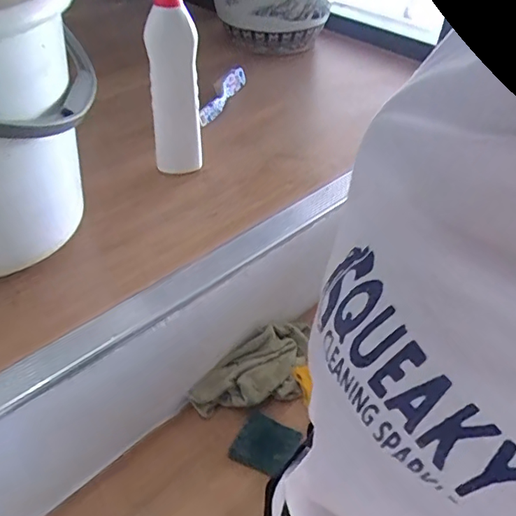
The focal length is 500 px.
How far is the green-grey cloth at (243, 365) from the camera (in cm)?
72.7
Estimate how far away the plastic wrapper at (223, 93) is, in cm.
91.2
